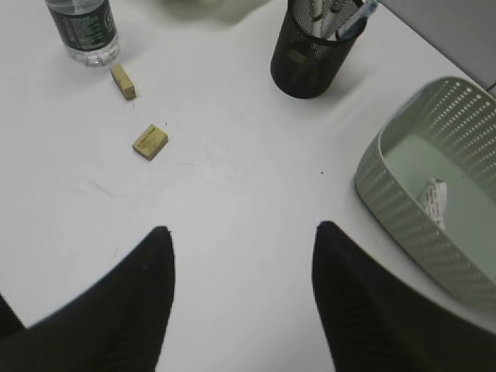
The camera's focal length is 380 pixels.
**Question:** To bring the grey pen @ 350,29 to the small yellowish eraser @ 152,141, is the motion to the right or to the left in the image?
**Answer:** left

**Question:** Relative to the basket @ 442,135, where is the small yellowish eraser @ 152,141 along the camera's left/right, up/down and forward/back axes?
**Answer:** left: 31.6 centimeters, down: 1.0 centimeters and back: 4.1 centimeters

**Question:** Name the horizontal direction in the image that the bottle @ 85,23 should be moved to align with the gripper.
**Answer:** right

**Question:** Assuming the grey pen @ 350,29 stays put, should the small yellowish eraser @ 152,141 be carried down or up in the picture to reach it?
**Answer:** up

